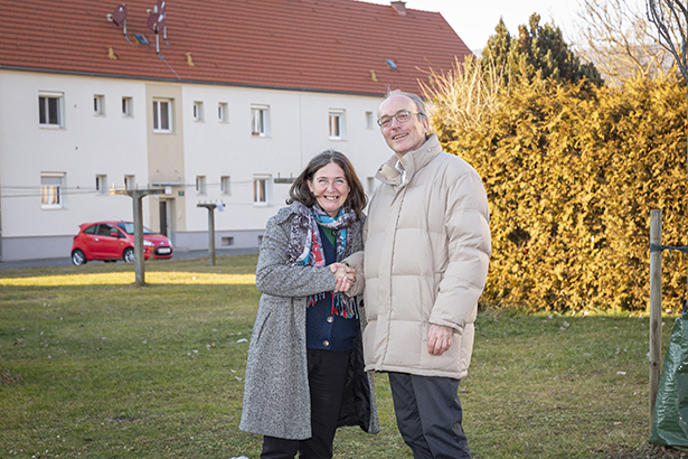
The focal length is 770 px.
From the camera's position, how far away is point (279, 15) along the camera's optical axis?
136 ft

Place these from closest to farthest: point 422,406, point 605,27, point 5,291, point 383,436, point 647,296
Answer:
1. point 422,406
2. point 383,436
3. point 647,296
4. point 5,291
5. point 605,27

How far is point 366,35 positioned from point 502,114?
34031 millimetres

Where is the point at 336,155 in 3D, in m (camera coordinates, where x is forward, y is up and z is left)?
(4.17, 0.40, 0.04)

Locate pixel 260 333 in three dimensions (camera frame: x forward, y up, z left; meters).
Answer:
(4.01, -0.54, 0.44)

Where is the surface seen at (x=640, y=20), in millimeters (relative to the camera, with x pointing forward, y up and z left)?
(16797, 4559, -6477)

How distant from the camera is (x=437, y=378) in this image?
3.65 metres

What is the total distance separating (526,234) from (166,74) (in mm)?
27903

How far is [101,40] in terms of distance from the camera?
3509 cm

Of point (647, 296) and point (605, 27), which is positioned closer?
point (647, 296)

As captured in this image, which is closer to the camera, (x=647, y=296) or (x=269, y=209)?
(x=647, y=296)

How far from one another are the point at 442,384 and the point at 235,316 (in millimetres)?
8700

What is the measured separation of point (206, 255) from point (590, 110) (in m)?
24.1

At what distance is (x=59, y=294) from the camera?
15836 mm

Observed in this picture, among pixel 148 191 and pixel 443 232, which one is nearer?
pixel 443 232

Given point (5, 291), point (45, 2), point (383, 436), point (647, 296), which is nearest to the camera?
point (383, 436)

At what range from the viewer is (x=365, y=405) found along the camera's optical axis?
4211mm

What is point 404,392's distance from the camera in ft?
12.4

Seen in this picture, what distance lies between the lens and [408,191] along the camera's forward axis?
379cm

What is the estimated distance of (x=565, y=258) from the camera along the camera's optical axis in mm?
10570

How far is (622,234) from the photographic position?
9906 mm

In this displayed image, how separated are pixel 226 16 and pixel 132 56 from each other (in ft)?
21.3

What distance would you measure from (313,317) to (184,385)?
12.4 ft
